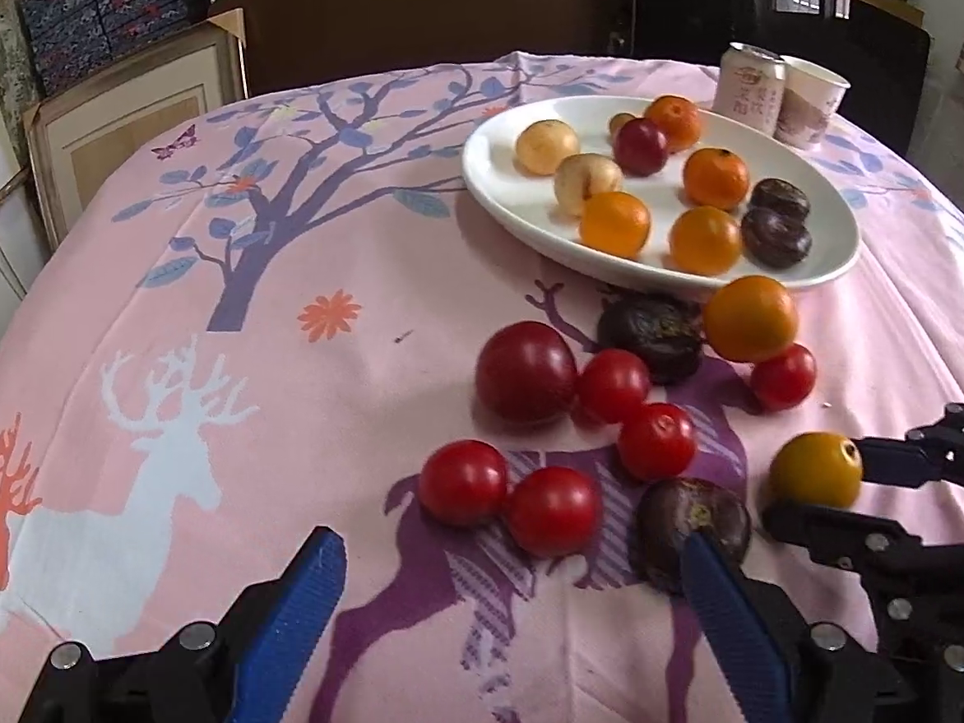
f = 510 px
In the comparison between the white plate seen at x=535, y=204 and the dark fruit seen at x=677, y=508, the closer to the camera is the dark fruit.
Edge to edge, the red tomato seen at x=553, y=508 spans 3.1 centimeters.
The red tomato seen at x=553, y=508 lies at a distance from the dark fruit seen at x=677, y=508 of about 4.2 centimeters.
